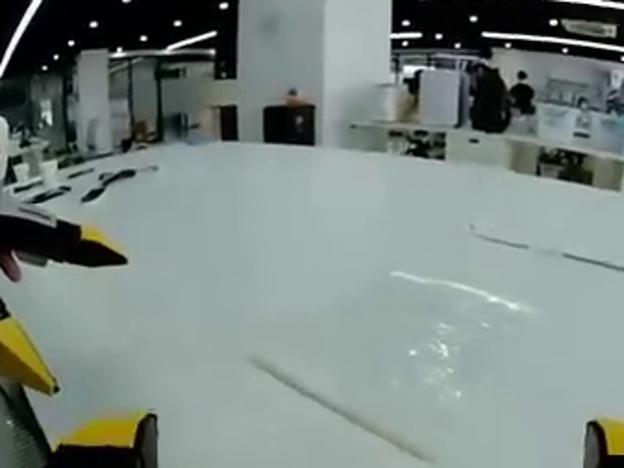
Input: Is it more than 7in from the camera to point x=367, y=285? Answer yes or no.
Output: Yes
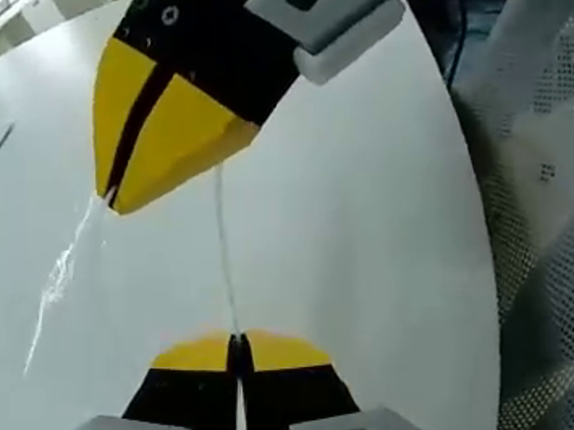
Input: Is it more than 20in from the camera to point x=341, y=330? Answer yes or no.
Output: No
